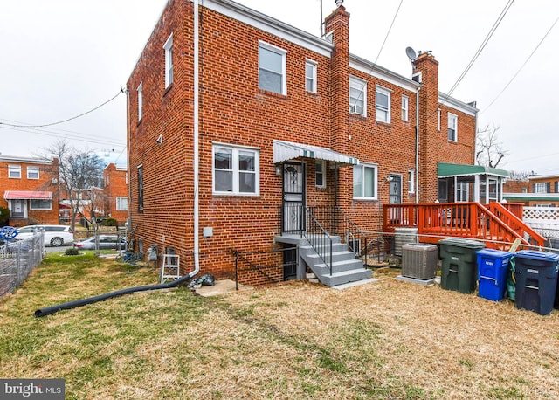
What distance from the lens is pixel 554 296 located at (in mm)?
5375

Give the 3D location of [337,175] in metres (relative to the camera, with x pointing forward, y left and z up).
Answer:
(10.04, -1.98, 0.82)

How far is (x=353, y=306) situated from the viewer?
5.68 m

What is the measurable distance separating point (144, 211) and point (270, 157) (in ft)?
18.7

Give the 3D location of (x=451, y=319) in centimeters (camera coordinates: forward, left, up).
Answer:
(503, -292, -203)

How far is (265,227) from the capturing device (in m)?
8.42

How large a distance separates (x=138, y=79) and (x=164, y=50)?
3.85 metres

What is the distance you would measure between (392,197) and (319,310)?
8362mm

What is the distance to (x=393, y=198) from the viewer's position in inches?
489

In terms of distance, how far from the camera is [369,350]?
3.81m

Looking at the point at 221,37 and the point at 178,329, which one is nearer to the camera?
the point at 178,329

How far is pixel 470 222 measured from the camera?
878 cm

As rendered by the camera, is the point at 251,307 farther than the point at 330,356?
Yes

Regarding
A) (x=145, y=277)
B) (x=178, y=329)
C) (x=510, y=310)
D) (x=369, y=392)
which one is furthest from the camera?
(x=145, y=277)

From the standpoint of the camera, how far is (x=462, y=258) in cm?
670

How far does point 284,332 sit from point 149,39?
34.9 ft

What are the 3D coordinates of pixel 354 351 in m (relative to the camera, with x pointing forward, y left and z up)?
(3.78, -0.96, -1.94)

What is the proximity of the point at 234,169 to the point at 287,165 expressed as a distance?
182 cm

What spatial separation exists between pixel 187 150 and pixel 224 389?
5549mm

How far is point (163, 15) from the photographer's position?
28.9ft

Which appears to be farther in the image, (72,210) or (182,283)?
(72,210)

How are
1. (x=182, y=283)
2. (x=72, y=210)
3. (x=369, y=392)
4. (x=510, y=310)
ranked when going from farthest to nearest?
1. (x=72, y=210)
2. (x=182, y=283)
3. (x=510, y=310)
4. (x=369, y=392)

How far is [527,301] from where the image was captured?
17.9 feet
